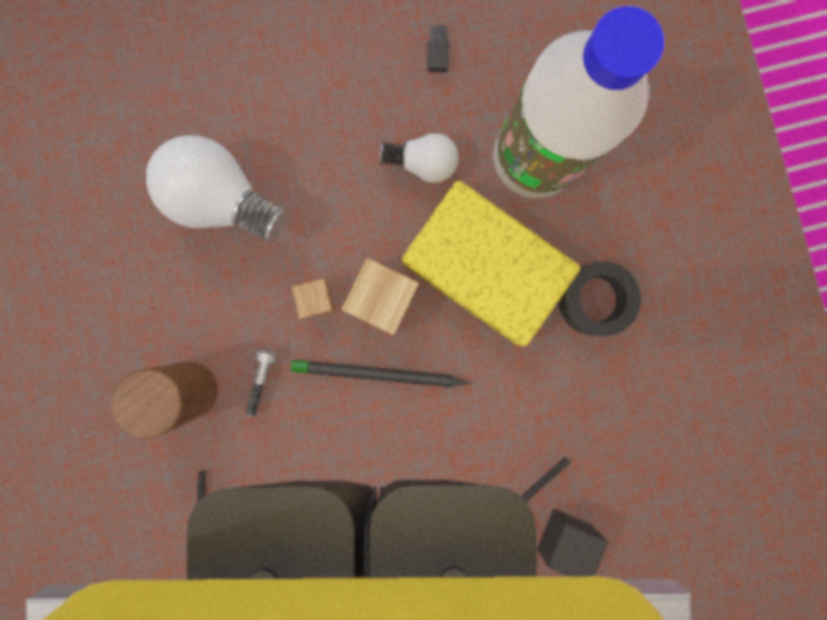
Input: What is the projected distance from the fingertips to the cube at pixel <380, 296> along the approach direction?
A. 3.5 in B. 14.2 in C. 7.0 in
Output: C. 7.0 in
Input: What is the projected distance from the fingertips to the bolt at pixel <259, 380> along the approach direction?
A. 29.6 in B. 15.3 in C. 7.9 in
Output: C. 7.9 in
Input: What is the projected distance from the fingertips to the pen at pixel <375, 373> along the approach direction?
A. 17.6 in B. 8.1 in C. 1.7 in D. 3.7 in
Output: B. 8.1 in
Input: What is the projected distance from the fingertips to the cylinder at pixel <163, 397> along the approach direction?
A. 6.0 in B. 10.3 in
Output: A. 6.0 in
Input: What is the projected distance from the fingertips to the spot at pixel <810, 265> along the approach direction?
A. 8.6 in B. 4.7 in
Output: A. 8.6 in
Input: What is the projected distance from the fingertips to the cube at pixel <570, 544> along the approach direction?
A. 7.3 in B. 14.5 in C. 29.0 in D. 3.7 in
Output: A. 7.3 in
